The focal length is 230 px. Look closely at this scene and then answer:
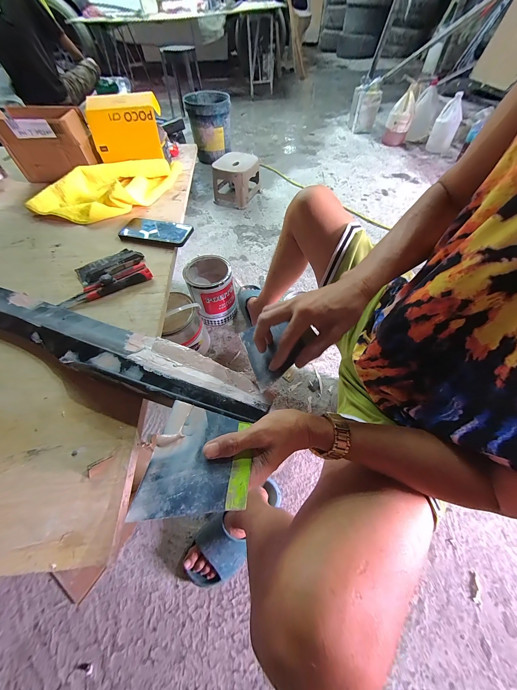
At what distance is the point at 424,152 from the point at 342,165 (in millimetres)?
655

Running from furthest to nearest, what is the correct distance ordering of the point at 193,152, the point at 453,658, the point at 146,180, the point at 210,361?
1. the point at 193,152
2. the point at 146,180
3. the point at 453,658
4. the point at 210,361

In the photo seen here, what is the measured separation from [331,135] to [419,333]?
2.491 metres

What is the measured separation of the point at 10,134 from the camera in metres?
0.597

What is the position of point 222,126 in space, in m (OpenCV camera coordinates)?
(-0.246, -1.487, 1.536)

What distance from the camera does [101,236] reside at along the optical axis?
1.792 ft

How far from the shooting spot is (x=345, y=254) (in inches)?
19.03

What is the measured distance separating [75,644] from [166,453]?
65.3cm

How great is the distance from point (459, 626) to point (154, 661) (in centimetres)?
64.6

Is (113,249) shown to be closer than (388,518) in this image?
No

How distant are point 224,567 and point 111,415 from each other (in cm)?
45.7

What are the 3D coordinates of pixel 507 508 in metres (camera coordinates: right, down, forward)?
(0.252, 0.165, 0.228)

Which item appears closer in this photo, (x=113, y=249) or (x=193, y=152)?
(x=113, y=249)

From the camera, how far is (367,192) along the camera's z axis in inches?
55.96

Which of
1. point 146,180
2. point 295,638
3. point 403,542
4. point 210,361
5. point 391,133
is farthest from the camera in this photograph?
point 391,133

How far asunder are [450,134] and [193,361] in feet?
8.133

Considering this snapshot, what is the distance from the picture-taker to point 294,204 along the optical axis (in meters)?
0.502

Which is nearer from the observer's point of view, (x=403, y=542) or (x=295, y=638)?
(x=295, y=638)

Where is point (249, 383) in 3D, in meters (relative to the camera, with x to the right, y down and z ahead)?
(-0.013, 0.054, 0.318)

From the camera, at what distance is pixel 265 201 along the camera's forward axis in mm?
1399

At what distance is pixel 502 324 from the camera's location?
203mm

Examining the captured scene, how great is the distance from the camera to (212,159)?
5.494 feet

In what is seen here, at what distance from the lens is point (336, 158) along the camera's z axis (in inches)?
66.46
